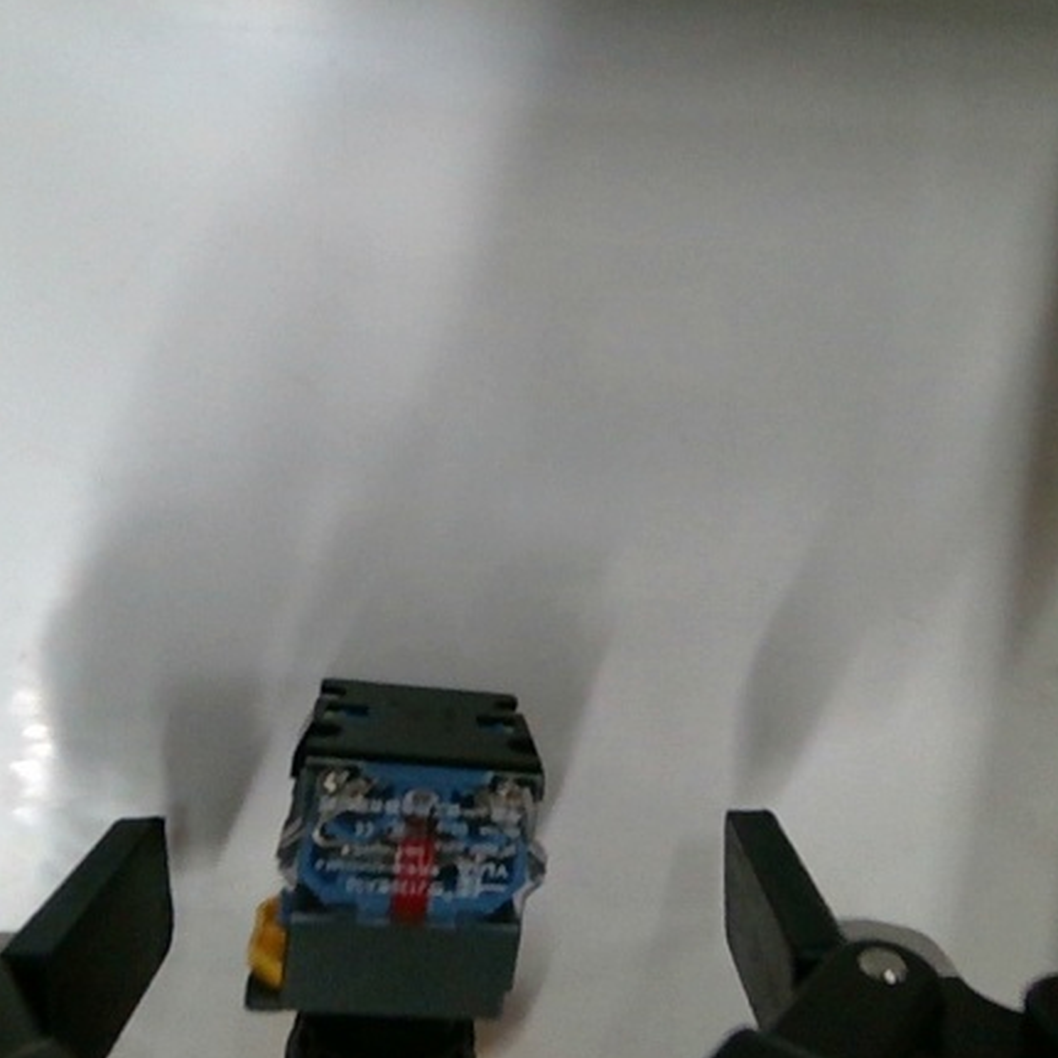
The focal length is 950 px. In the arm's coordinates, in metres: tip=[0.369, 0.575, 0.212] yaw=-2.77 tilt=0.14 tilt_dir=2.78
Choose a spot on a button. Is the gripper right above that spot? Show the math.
Button: pixel (411, 853)
Where the gripper would land: (446, 830)
Gap right in the picture ≈ -0.006 m
Gap up in the picture ≈ 0.011 m (measured parallel to the ground, though from here the point appears below the landing spot)
Picture right, in the arm's axes = (cos(yaw), sin(yaw)) = (cos(-2.77), sin(-2.77)) = (-0.932, -0.363)
Picture up, in the arm's axes = (-sin(yaw), cos(yaw)) = (0.363, -0.932)
Move = gap right · picture right + gap up · picture up = -0.006 · (-0.932, -0.363) + 0.011 · (0.363, -0.932) = (0.010, -0.008) m
Goal = tip + move = (0.369, 0.575) + (0.010, -0.008) = (0.379, 0.567) m
Distance to move = √(0.010² + (-0.008)²) = 0.013 m
Lined up (within 0.02 m)? 0.013 < 0.02, so yes
